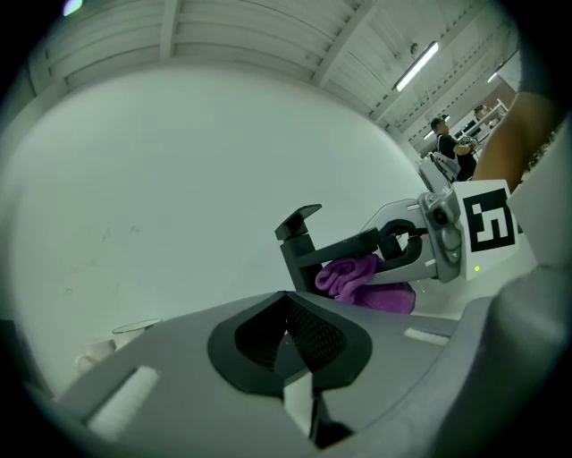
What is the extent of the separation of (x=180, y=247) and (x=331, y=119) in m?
1.04

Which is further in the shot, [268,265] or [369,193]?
[369,193]

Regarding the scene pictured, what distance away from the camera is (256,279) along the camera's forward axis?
0.737ft

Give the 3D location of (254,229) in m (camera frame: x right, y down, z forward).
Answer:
(-0.063, 0.005, 0.258)

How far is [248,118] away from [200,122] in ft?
0.54

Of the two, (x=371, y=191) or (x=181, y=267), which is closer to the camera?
(x=181, y=267)

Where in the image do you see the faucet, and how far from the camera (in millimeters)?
[299, 246], 203 millimeters

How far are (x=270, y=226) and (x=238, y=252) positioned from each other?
3.26 inches

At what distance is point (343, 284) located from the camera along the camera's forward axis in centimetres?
14.5

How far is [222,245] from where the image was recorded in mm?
222

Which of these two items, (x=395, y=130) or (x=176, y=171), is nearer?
(x=176, y=171)

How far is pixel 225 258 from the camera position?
0.22 meters

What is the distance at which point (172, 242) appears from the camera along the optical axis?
0.19m

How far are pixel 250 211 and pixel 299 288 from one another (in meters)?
0.17

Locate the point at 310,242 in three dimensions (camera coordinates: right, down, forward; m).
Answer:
(0.038, 0.025, 0.211)

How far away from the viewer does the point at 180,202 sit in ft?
0.70

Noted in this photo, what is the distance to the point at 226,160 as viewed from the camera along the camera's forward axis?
29.0cm

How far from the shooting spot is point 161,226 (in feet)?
0.61
